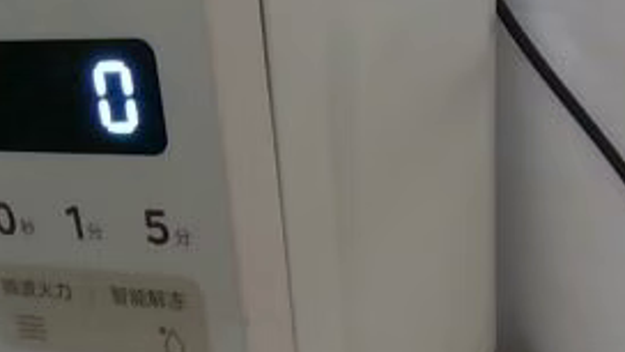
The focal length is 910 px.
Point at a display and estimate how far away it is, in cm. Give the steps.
Pixel: (26, 95)
Edge pixels: (55, 40), (55, 150)
Size in pixels = 150 − 40 = 110 px
Real size ≈ 2.3 cm
Depth = focal length × real size / size in pixels = 910 × 2.3 / 110 = 19.0 cm
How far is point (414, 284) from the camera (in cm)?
33.0
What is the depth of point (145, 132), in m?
0.187
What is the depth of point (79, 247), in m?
0.205
